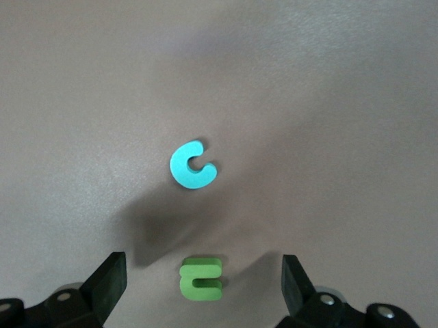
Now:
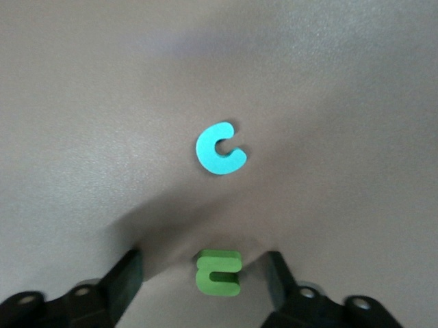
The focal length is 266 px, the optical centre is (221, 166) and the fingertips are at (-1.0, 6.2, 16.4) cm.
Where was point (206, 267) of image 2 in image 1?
[188, 275]
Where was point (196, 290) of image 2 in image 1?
[182, 296]
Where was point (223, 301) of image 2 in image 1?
[208, 305]
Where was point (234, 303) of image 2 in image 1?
[219, 306]
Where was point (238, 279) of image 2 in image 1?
[221, 285]
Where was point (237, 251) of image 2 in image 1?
[217, 258]
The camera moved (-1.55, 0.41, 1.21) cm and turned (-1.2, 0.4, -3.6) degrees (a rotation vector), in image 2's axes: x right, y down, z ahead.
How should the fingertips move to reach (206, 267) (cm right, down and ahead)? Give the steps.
Same point in image 1: (188, 275)
Lens distortion: small
With the camera's turn undone = (188, 275) rotated by (1.2, -0.4, 3.6) degrees = (180, 266)
Disparity in x = 180 - 206 = -26 px
Pixels from centre = 180 - 221 = -41 px
Depth = (focal length × move right - pixels from centre × move ahead) / disparity = (266 × (-1.55) - (-41) × 1.21) / (-26) = (-412.3 - (-49.61)) / (-26) = -362.69 / (-26) = 13.9 cm
Right of the camera = (x - centre x) × depth / focal length = (206 - 221) × 13.9 / 266 = -0.8 cm
Down from the camera = (y - centre y) × depth / focal length = (267 - 166) × 13.9 / 266 = 5.3 cm
Offset = (right, down, depth) - fingertips = (-0.8, 5.3, 13.9) - (-1.0, 6.2, 16.4) = (0.2, -0.9, -2.5) cm
Between the fingers? maybe
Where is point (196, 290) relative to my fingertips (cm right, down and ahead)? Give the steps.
Same point in image 1: (182, 296)
Lens distortion: small
With the camera's turn undone = (182, 296) rotated by (1.2, -0.4, 3.6) degrees = (173, 287)
Disparity in x = 173 - 196 = -23 px
Pixels from centre = 173 - 221 = -48 px
Depth = (focal length × move right - pixels from centre × move ahead) / disparity = (266 × (-1.55) - (-48) × 1.21) / (-23) = (-412.3 - (-58.08)) / (-23) = -354.22 / (-23) = 15.4 cm
Right of the camera = (x - centre x) × depth / focal length = (196 - 221) × 15.4 / 266 = -1.4 cm
Down from the camera = (y - centre y) × depth / focal length = (290 - 166) × 15.4 / 266 = 7.2 cm
Offset = (right, down, depth) - fingertips = (-1.4, 7.2, 15.4) - (-1.0, 6.2, 16.4) = (-0.4, 1.0, -1.0) cm
Between the fingers? yes
